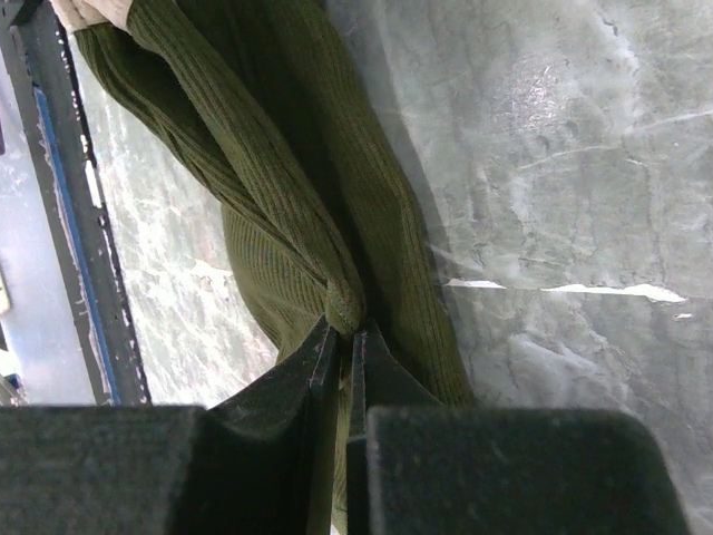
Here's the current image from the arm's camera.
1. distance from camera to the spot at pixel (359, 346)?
The spot at pixel (359, 346) sits about 4.5 in away.
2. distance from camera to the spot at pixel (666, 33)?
The spot at pixel (666, 33) sits about 3.5 in away.
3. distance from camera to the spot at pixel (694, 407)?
The spot at pixel (694, 407) sits about 4.0 in away.
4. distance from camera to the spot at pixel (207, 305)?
The spot at pixel (207, 305) sits about 9.8 in away.
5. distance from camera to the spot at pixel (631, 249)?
The spot at pixel (631, 249) sits about 4.1 in away.
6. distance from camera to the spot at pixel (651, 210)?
The spot at pixel (651, 210) sits about 3.9 in away.
